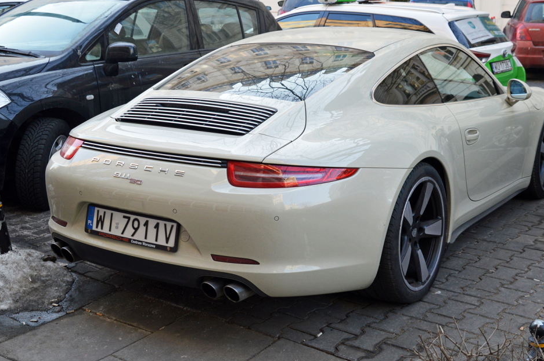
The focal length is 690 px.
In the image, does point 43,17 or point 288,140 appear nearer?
point 288,140

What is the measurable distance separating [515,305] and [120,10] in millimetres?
4041

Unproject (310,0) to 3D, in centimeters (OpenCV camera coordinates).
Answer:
(84, -393, 1502)

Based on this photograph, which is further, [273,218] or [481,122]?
[481,122]

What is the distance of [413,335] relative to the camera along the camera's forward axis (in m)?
3.35

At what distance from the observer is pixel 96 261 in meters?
3.52

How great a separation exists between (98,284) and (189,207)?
3.98ft

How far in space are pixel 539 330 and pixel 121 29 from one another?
4.57 meters

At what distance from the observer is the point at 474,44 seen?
303 inches

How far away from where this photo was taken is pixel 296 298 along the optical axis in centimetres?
385

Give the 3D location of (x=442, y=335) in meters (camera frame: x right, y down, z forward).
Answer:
(0.68, 0.62, 2.76)

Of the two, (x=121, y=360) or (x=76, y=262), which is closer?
(x=121, y=360)

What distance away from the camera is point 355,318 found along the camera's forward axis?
356 centimetres

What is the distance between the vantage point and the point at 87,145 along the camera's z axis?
11.7 feet

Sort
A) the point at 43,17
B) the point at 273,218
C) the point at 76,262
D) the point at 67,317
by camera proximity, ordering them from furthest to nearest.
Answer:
the point at 43,17, the point at 76,262, the point at 67,317, the point at 273,218

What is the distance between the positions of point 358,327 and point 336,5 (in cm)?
636

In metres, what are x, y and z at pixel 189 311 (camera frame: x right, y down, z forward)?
(-0.43, 0.69, 3.69)

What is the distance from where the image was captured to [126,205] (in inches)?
130

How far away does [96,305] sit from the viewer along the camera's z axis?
3773 millimetres

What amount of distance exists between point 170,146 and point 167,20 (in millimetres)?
3406

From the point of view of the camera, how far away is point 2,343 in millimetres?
3341

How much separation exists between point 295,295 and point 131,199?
88 centimetres

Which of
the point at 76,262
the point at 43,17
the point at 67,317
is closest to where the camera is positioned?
the point at 67,317
